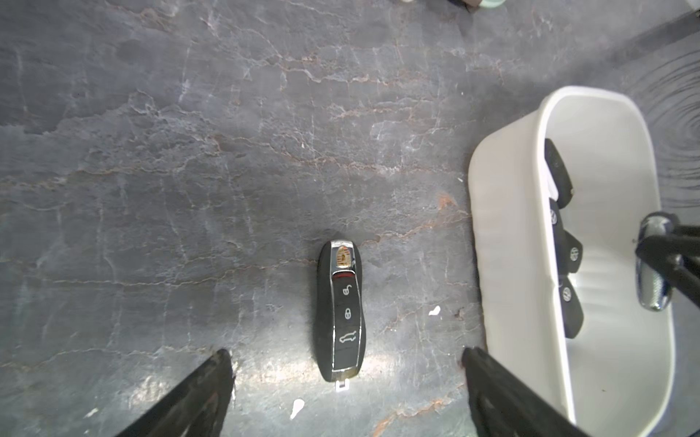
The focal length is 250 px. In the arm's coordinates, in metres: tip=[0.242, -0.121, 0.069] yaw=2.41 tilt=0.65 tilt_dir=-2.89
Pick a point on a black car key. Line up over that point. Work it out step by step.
Black car key: pixel (339, 326)
Going straight down, the gripper lands at: (307, 312)
Offset right in the image ≈ 0.014 m
Offset up in the image ≈ -0.004 m
Image right, in the arm's axes = (cos(yaw), sin(yaw)) = (cos(2.41), sin(2.41)) = (-0.744, 0.668)
Image up, in the arm's axes = (-sin(yaw), cos(yaw)) = (-0.668, -0.744)
Move = offset right · image right + offset up · image up = 0.014 · (-0.744, 0.668) + (-0.004) · (-0.668, -0.744) = (-0.008, 0.012) m
Goal = tip + move = (0.242, -0.121) + (-0.008, 0.012) = (0.234, -0.109) m
Length of the move = √((-0.008)² + 0.012²) = 0.014 m
Already lined up (within 0.02 m)? 0.014 < 0.02, so yes
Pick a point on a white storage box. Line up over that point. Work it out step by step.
White storage box: pixel (601, 375)
Going straight down, the gripper lands at: (307, 312)
Offset right in the image ≈ 0.284 m
Offset up in the image ≈ -0.081 m
Image right, in the arm's axes = (cos(yaw), sin(yaw)) = (cos(2.41), sin(2.41)) = (-0.744, 0.668)
Image up, in the arm's axes = (-sin(yaw), cos(yaw)) = (-0.668, -0.744)
Move = offset right · image right + offset up · image up = 0.284 · (-0.744, 0.668) + (-0.081) · (-0.668, -0.744) = (-0.157, 0.250) m
Goal = tip + move = (0.242, -0.121) + (-0.157, 0.250) = (0.085, 0.129) m
Length of the move = √((-0.157)² + 0.250²) = 0.295 m
Already lined up (within 0.02 m)? 0.295 ≥ 0.02, so no
